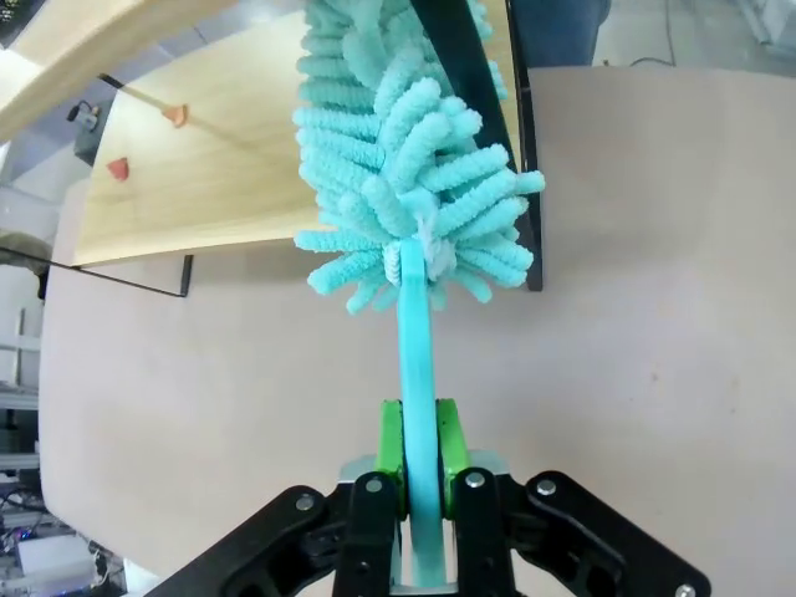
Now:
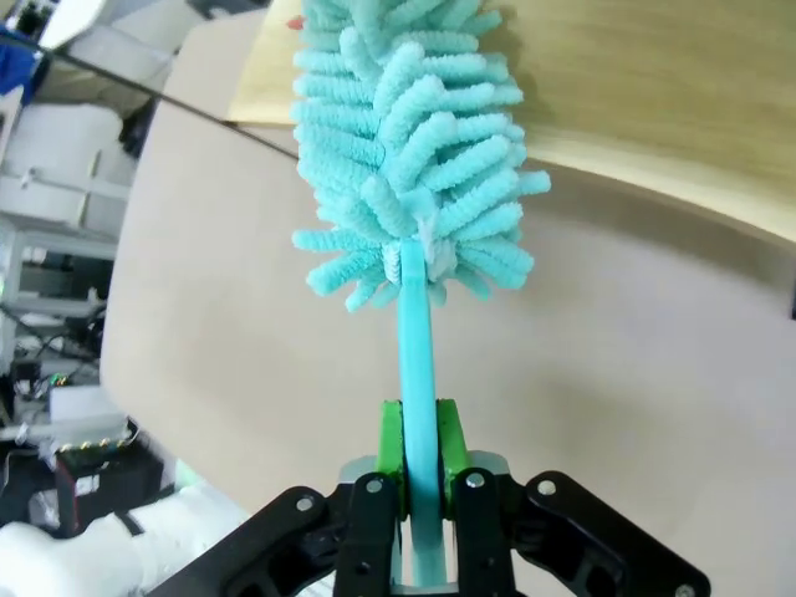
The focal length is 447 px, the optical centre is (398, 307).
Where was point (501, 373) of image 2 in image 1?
[310, 412]
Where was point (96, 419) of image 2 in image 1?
[67, 567]
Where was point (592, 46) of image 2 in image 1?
[247, 157]
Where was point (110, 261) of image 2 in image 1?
hidden
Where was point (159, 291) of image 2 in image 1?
[75, 414]
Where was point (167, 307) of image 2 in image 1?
[82, 426]
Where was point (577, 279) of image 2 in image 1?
[346, 323]
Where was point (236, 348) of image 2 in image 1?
[134, 445]
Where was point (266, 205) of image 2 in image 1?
[135, 327]
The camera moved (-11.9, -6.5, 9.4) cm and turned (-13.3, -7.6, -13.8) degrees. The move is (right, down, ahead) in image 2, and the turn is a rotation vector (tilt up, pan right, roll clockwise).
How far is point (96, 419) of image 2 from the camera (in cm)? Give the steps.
Same point in image 1: (67, 567)
Lens distortion: too large to triangulate
Estimated depth ≈ 166.1 cm
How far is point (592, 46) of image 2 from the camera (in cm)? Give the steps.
Same point in image 1: (247, 157)
Lens distortion: too large to triangulate
Estimated depth ≈ 16.3 cm
